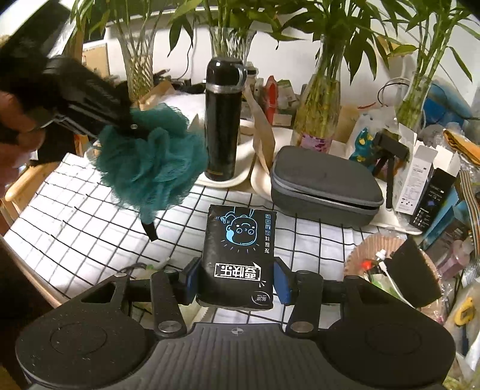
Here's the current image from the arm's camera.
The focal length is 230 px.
> Could you estimate how far the black grid near x=72, y=233 is from the camera? A rough figure will do.
13 inches
> Could you estimate how far the black tissue pack near x=237, y=257 is from the camera? A rough figure will do.
5 inches
> Could you estimate how far the tall black flask near x=225, y=73 is from the camera? A rough figure will do.
12 inches
> Could a parallel gripper set to 1 inch close around the black tissue pack near x=237, y=257?
nope
